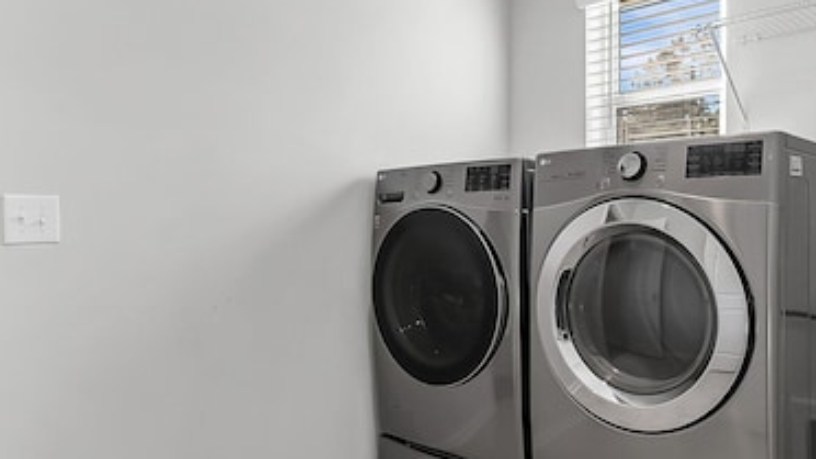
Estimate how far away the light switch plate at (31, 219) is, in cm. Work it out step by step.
Edges: (2, 219), (60, 219)
Physical size ≈ 14.1 cm
Size in the image = 60 - 2 = 58 px
Focal length ≈ 690 px
Distance = focal length * physical size / size in the image = 690 * 14.1 / 58 = 167.7 cm
